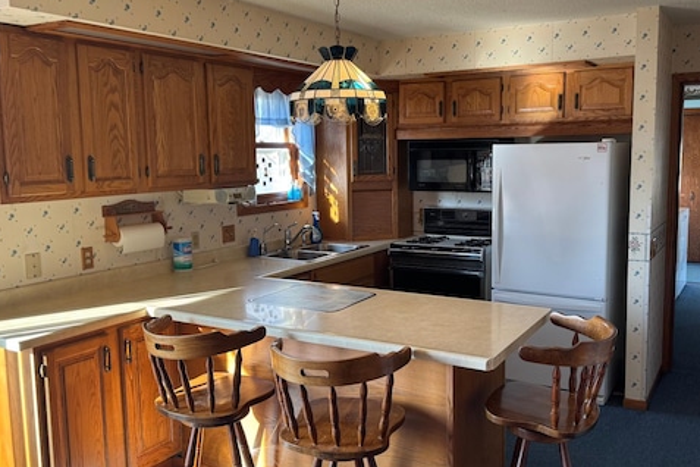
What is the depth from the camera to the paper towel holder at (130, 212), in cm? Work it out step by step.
Edge pixels: (103, 225), (163, 211)
Physical size parallel to the image plane ~ 33.0 cm
Size in the image = sqrt((163 - 103)**2 + (225 - 211)**2) = 62 px
Focal length ~ 680 px
Distance = focal length * physical size / size in the image = 680 * 33.0 / 62 = 361.9 cm
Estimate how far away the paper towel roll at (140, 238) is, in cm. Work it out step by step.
Edge pixels: (115, 244), (165, 237)
Physical size parallel to the image plane ~ 27.4 cm
Size in the image = sqrt((165 - 115)**2 + (244 - 237)**2) = 50 px
Distance = focal length * physical size / size in the image = 680 * 27.4 / 50 = 372.6 cm
